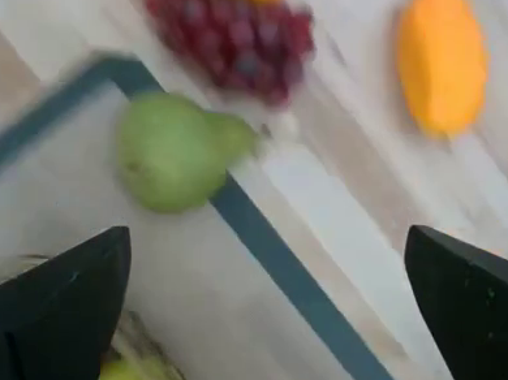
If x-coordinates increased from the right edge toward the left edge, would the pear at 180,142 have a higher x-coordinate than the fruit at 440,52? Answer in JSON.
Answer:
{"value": "yes"}
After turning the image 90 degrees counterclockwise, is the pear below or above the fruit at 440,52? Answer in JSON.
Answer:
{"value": "below"}
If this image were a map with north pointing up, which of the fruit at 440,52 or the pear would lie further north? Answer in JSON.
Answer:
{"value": "the fruit"}
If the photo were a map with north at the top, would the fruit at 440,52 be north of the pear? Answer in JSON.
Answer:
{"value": "yes"}
